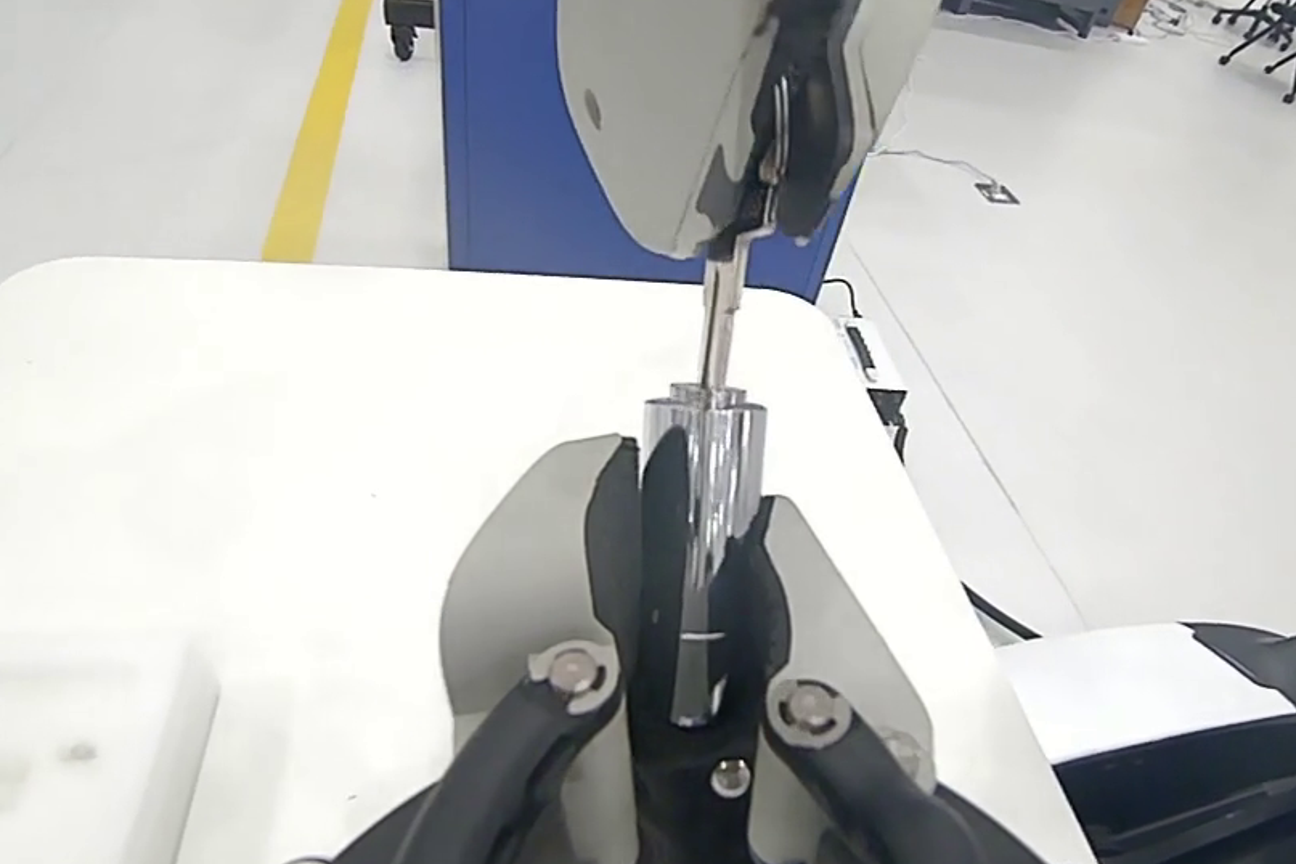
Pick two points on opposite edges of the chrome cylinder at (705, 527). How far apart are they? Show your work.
Real span ≈ 5.2 cm
Opposite edges: (705, 387), (705, 723)
Span in pixels = 723 − 387 = 336 px
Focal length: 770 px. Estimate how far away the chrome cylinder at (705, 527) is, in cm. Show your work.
Distance = focal length × real span / span in pixels = 770 × 5.2 / 336 = 11.9 cm
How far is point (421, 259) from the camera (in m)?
1.653
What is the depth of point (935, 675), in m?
0.418
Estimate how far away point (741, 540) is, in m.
0.112
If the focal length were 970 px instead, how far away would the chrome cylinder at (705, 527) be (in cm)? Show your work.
Distance = focal length × real span / span in pixels = 970 × 5.2 / 336 = 15.0 cm
